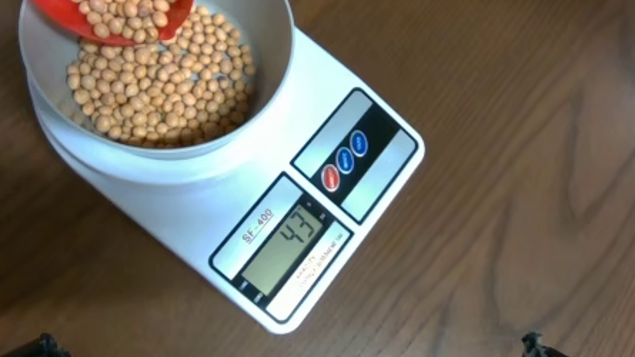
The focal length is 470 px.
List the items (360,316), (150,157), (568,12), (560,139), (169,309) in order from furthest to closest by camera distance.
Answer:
1. (568,12)
2. (560,139)
3. (360,316)
4. (169,309)
5. (150,157)

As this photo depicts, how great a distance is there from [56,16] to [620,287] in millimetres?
368

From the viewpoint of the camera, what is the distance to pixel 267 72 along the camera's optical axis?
0.817 feet

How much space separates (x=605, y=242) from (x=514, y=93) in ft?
0.400

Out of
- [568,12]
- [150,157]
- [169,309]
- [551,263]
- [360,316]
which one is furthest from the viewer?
[568,12]

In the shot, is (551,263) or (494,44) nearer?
(551,263)

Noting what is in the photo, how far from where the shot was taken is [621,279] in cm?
32.0

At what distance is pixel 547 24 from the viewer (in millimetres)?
372

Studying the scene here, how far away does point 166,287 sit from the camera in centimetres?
25.6

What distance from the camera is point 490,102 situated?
13.36 inches

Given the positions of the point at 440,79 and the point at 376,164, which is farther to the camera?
the point at 440,79

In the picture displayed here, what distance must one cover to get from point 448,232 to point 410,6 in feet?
0.549

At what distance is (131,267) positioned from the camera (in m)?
0.255

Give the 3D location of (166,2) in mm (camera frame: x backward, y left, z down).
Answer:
(-207, 67, -78)

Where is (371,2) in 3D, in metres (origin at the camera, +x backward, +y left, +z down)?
(-0.343, -0.038, -0.126)

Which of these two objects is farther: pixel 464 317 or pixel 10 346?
pixel 464 317

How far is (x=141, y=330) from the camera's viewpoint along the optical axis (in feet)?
0.809

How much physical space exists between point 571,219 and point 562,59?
12.6cm

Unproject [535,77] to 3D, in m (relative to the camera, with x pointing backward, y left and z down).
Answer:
(-0.354, -0.161, -0.074)

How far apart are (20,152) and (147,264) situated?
0.099m

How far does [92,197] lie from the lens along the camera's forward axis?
0.262 m

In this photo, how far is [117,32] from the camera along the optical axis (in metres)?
0.205

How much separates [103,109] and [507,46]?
0.287 m
